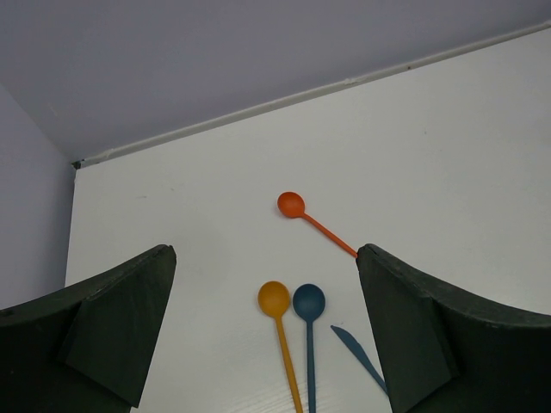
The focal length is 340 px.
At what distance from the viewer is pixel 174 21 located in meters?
0.560

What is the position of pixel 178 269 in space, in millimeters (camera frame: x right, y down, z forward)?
(-146, 86, 493)

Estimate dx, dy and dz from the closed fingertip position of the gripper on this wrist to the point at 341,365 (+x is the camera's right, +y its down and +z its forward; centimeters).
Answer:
(7.9, 16.2, 23.8)

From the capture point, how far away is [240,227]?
52.5 cm

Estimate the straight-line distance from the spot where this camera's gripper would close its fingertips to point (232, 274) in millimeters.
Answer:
340

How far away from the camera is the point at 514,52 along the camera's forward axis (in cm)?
71.6

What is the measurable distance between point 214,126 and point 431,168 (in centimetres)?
43.1

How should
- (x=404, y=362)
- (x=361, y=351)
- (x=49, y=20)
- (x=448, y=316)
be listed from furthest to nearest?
1. (x=49, y=20)
2. (x=361, y=351)
3. (x=404, y=362)
4. (x=448, y=316)

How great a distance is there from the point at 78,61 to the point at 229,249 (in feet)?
1.349

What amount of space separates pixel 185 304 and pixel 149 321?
14.14 inches

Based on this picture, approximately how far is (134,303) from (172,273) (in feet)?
0.129

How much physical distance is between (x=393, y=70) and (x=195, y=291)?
634 mm

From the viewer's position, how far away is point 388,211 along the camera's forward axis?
0.509 metres

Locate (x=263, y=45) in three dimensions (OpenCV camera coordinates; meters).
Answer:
(-0.028, -0.315, 0.635)

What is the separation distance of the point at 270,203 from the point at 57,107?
435 millimetres

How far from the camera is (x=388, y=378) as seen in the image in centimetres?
11.0

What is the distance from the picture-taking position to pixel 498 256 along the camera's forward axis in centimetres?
44.3

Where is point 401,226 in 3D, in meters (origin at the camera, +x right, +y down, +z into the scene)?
(0.180, 0.022, 0.489)

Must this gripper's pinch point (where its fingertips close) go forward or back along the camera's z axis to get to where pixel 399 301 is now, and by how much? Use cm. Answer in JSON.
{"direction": "back", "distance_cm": 5.1}

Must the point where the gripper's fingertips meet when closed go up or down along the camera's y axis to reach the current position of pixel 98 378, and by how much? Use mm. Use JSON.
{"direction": "down", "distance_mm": 28}

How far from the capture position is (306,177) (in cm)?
57.1

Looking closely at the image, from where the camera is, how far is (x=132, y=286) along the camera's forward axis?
0.107 metres

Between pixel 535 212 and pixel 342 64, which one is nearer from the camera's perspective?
pixel 535 212

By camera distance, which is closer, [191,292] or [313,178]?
[191,292]

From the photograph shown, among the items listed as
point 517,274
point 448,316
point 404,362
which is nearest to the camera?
point 448,316

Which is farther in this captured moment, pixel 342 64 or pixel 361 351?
pixel 342 64

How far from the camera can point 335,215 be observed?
0.516m
